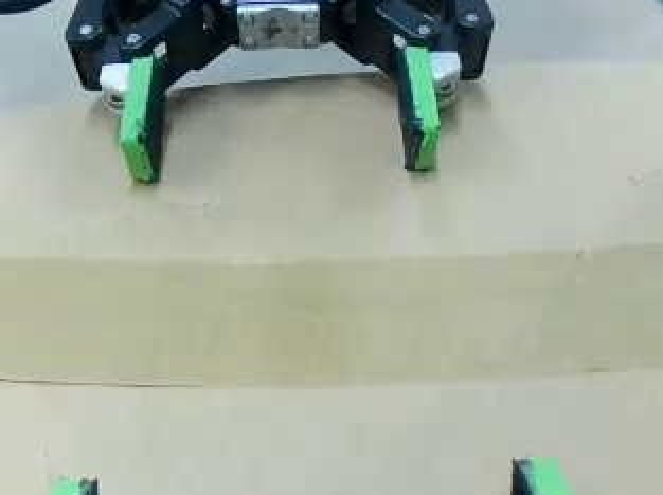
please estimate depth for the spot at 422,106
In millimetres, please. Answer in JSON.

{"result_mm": 238}

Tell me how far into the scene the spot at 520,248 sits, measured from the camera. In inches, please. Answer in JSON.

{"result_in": 8.4}

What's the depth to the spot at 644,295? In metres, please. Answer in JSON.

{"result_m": 0.186}

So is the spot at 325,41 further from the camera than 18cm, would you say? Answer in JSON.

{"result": true}

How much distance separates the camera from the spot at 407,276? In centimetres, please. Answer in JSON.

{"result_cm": 21.4}

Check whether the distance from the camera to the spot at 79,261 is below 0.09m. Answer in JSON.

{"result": false}

